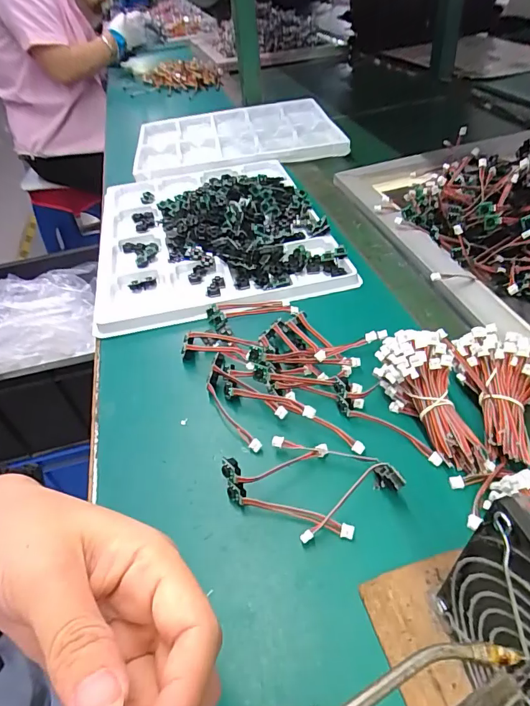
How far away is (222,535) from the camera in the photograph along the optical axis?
28.8cm

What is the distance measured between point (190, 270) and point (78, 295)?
1.770ft

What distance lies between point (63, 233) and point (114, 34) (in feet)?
2.536

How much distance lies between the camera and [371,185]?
26.50 inches

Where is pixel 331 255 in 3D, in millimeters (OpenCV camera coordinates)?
(76, -110, 496)

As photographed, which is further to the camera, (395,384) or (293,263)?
(293,263)

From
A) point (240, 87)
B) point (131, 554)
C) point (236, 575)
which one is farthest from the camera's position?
point (240, 87)

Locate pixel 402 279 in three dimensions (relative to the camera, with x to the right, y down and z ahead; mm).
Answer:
(152, -81, 484)

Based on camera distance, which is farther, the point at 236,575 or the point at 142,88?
the point at 142,88

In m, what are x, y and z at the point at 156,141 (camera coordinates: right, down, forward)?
(-0.217, -0.423, 0.873)

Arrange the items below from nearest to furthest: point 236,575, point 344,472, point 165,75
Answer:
point 236,575 < point 344,472 < point 165,75

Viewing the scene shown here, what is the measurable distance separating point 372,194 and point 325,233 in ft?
0.634

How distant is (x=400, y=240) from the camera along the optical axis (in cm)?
52.6

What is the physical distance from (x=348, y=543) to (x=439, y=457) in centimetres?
9.1

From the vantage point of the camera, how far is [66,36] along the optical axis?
1168 mm

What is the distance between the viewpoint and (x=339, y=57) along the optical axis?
1464 mm

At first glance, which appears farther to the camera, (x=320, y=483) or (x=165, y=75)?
(x=165, y=75)

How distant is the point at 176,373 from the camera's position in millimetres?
403

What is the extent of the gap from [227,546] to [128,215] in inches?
19.73

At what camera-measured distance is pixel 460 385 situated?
1.178 feet

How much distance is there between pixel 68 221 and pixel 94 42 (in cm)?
67.9

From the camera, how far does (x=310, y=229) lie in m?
0.552

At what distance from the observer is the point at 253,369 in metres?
0.361
